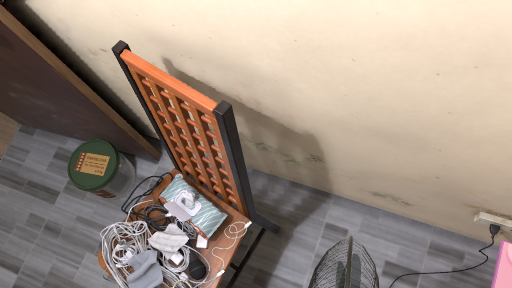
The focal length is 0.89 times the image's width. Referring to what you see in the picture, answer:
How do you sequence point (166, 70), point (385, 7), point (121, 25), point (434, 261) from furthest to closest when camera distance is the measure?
point (434, 261) → point (166, 70) → point (121, 25) → point (385, 7)

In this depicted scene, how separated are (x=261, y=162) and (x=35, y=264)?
3.656ft

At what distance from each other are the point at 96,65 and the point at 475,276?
5.071ft

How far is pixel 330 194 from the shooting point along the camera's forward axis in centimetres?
190.6

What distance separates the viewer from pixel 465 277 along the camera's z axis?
1.699 metres

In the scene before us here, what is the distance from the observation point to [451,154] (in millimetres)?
1134

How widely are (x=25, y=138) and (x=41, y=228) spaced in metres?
0.491

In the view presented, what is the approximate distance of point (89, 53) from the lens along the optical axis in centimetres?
142.6

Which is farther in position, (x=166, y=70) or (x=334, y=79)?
(x=166, y=70)

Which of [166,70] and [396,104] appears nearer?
[396,104]

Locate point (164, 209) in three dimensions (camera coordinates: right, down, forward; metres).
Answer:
(-0.302, 0.216, 1.511)

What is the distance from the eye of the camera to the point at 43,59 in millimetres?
1303

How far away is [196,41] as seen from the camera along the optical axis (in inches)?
42.50

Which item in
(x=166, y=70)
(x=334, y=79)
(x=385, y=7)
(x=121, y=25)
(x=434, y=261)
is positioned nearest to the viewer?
(x=385, y=7)

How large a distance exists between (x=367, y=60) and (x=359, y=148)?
0.480 metres

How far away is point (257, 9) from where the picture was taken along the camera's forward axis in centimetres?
86.4

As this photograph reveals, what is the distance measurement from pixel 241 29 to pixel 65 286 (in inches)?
60.72

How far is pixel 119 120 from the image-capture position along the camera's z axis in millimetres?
1726

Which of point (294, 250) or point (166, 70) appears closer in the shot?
point (166, 70)

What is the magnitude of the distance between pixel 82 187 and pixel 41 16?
80.5 centimetres

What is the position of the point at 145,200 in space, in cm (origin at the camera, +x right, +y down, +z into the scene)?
(-37.6, 19.2, 155.6)

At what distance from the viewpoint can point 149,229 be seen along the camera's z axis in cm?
151.5

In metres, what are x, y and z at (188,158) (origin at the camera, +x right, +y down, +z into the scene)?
(-0.205, 0.044, 1.390)
